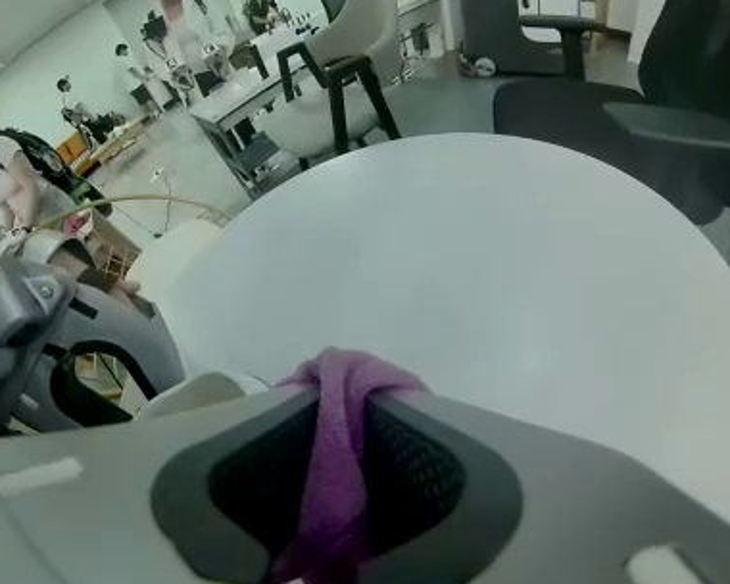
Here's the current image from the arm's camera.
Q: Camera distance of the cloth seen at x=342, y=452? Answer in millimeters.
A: 94 millimeters
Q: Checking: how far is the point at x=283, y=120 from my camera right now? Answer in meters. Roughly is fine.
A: 0.87 meters
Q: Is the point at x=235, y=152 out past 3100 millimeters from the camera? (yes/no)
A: No
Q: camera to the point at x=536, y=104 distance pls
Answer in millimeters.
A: 611 millimeters
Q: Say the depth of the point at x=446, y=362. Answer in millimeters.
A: 182 millimeters
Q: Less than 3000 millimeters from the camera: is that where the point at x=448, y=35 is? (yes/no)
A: Yes
